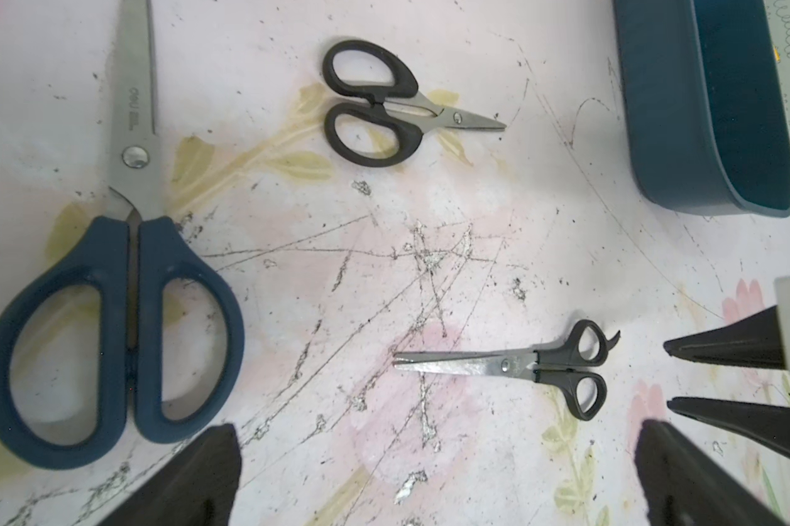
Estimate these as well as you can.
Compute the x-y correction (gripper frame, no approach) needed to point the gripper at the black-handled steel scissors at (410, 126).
0.014 m left, 0.025 m up
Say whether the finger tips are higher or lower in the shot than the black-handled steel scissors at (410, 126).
lower
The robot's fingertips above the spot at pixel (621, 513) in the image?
yes
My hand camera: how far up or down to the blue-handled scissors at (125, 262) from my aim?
0.012 m up
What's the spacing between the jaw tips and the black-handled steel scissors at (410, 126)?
0.153 m
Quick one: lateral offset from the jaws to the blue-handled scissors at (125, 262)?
0.102 m left
